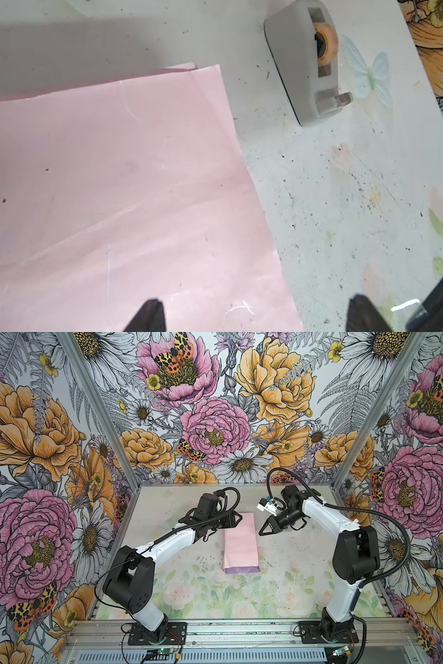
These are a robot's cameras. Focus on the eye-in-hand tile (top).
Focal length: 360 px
Operator: Checking: how far is the small grey tape dispenser at (307, 61) from my camera right now? Round it. Tell me briefly.
Robot: The distance from the camera to the small grey tape dispenser at (307, 61) is 0.36 m.
Operator: What's the minimum gripper opening that fits around the small grey tape dispenser at (307, 61)? Round it. Tell me briefly.
Robot: The small grey tape dispenser at (307, 61) is approximately 0.06 m in width.
Operator: What's the camera's distance to the paper at (115, 195)? Round it. Tell me briefly.
Robot: The paper at (115, 195) appears at a camera distance of 0.17 m.
